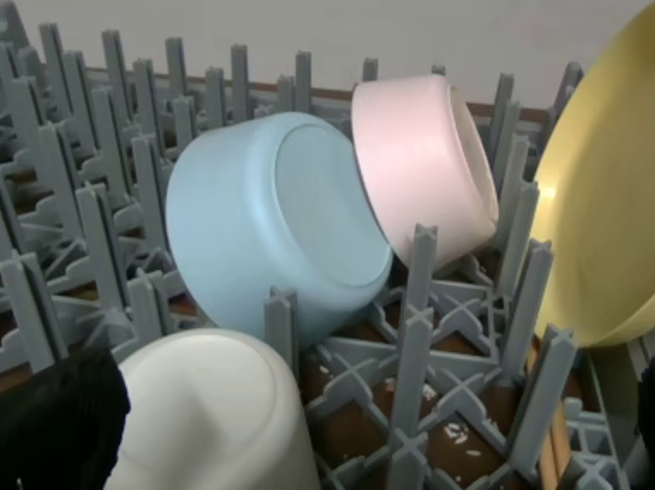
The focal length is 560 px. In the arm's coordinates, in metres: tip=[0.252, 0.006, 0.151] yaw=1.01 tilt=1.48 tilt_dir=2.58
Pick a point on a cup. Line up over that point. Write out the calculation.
Cup: pixel (210, 422)
Spot straight below the gripper: below the picture
Error right in the picture ≈ -0.039 m
Error up in the picture ≈ 0.027 m
Picture right, in the arm's axes = (cos(yaw), sin(yaw)) = (cos(1.01), sin(1.01)) = (0.532, 0.847)
Picture up, in the arm's axes = (-sin(yaw), cos(yaw)) = (-0.847, 0.532)
Move = error right × picture right + error up × picture up = -0.039 × (0.532, 0.847) + 0.027 × (-0.847, 0.532) = (-0.044, -0.019) m
Goal = tip + move = (0.252, 0.006) + (-0.044, -0.019) = (0.208, -0.013) m
Length of the move = √((-0.044)² + (-0.019)²) = 0.048 m
Already lined up (within 0.02 m)? 0.048 ≥ 0.02, so no
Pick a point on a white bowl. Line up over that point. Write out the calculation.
White bowl: pixel (427, 167)
Spot straight below the gripper: below the picture
Error right in the picture ≈ 0.027 m
Error up in the picture ≈ 0.177 m
Picture right, in the arm's axes = (cos(yaw), sin(yaw)) = (cos(1.01), sin(1.01)) = (0.532, 0.847)
Picture up, in the arm's axes = (-sin(yaw), cos(yaw)) = (-0.847, 0.532)
Move = error right × picture right + error up × picture up = 0.027 × (0.532, 0.847) + 0.177 × (-0.847, 0.532) = (-0.136, 0.117) m
Goal = tip + move = (0.252, 0.006) + (-0.136, 0.117) = (0.116, 0.123) m
Length of the move = √((-0.136)² + 0.117²) = 0.179 m
Already lined up (within 0.02 m)? 0.179 ≥ 0.02, so no
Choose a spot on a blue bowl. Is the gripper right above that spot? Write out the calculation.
Blue bowl: pixel (279, 222)
Spot straight below the gripper: below the picture
Error right in the picture ≈ -0.037 m
Error up in the picture ≈ 0.121 m
Picture right, in the arm's axes = (cos(yaw), sin(yaw)) = (cos(1.01), sin(1.01)) = (0.532, 0.847)
Picture up, in the arm's axes = (-sin(yaw), cos(yaw)) = (-0.847, 0.532)
Move = error right × picture right + error up × picture up = -0.037 × (0.532, 0.847) + 0.121 × (-0.847, 0.532) = (-0.122, 0.033) m
Goal = tip + move = (0.252, 0.006) + (-0.122, 0.033) = (0.130, 0.039) m
Length of the move = √((-0.122)² + 0.033²) = 0.126 m
Lined up (within 0.02 m)? 0.126 ≥ 0.02, so no
